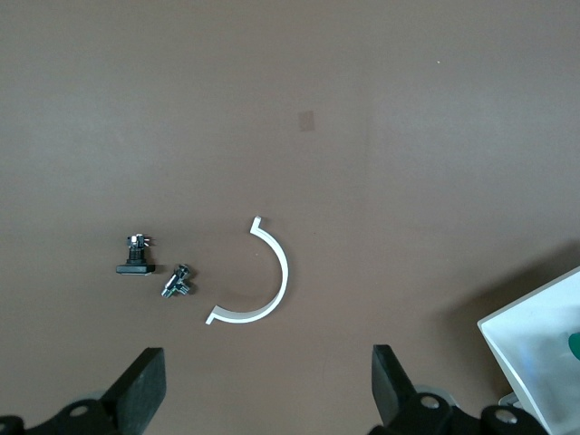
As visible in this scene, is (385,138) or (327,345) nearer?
(385,138)

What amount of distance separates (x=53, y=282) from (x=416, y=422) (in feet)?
2.171

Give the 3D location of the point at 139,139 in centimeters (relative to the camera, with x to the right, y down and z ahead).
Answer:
(-24.1, -12.9, 54.8)

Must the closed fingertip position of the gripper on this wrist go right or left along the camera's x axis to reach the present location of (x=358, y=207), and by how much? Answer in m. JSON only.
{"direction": "right", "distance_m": 0.113}

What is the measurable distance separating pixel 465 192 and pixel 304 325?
33.4cm

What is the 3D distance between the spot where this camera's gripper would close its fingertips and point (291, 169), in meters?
0.409

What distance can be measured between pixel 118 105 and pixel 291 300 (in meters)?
0.412

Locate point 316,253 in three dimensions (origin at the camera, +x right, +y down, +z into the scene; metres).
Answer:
(0.038, 0.051, 0.566)

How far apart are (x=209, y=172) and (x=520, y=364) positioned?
1.943ft

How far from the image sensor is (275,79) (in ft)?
1.732

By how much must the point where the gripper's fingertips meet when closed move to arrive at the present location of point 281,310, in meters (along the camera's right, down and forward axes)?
(-0.009, 0.085, 0.417)

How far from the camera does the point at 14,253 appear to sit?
1.911 feet

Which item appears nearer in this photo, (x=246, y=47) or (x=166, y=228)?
(x=246, y=47)

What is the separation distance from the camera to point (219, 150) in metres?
0.547

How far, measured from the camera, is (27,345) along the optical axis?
0.606m

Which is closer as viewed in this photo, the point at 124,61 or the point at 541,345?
the point at 124,61

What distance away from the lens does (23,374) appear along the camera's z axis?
614 mm

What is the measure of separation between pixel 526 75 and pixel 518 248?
10.32 inches

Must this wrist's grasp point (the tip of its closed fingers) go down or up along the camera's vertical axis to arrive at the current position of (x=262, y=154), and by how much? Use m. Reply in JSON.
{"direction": "up", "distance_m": 0.166}

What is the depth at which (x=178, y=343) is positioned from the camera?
596mm

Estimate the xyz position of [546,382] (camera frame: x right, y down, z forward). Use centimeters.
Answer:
(41.1, 26.2, 56.5)

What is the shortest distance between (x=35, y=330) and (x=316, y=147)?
571mm

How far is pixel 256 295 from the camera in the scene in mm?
579

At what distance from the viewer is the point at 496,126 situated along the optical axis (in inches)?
20.74

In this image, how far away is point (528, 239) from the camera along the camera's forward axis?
550mm
